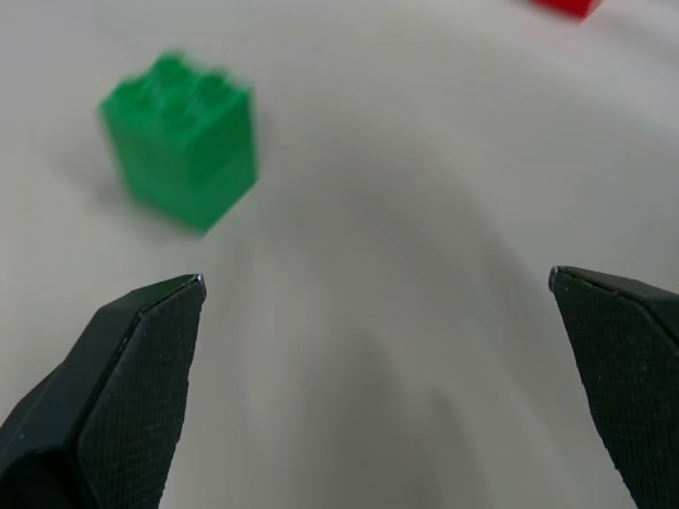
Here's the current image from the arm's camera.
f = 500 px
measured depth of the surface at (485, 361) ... 139 millimetres.
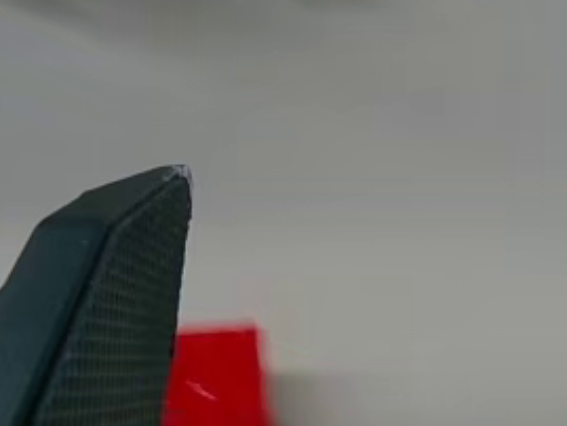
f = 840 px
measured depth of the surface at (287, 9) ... 331 millimetres.
